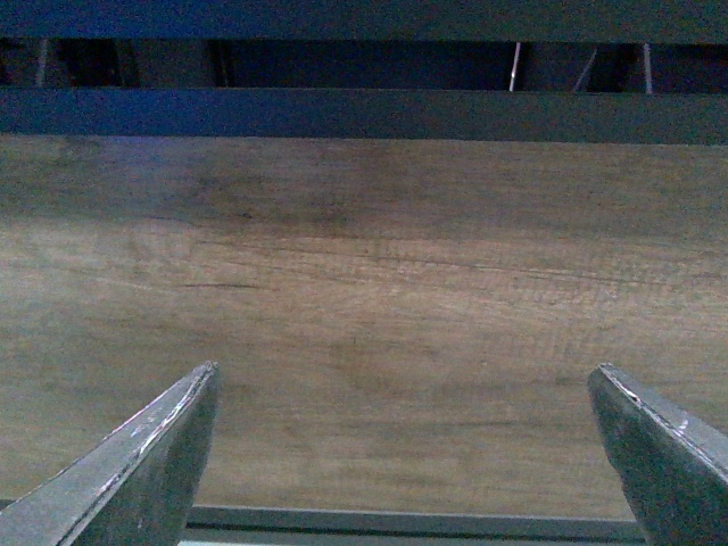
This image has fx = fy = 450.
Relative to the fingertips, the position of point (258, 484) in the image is lower.
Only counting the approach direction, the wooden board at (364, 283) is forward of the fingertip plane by 8.1 inches.
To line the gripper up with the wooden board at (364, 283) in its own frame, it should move 0.3 inches to the left and 3.8 inches down.
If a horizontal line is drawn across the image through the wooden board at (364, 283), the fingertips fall below it.
